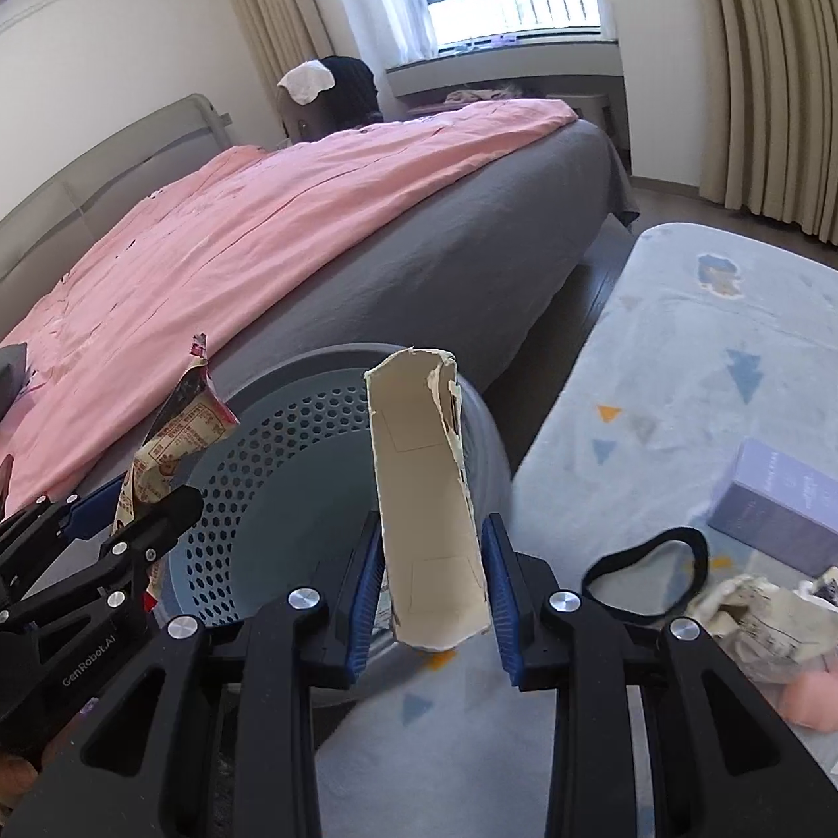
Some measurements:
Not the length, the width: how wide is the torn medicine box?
roughly 0.025 m
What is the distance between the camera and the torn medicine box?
About 0.107 m from the camera.
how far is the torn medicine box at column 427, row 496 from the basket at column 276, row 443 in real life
It's about 0.289 m.
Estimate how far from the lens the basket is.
Close to 0.357 m.
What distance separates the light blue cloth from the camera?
Somewhere near 0.239 m.
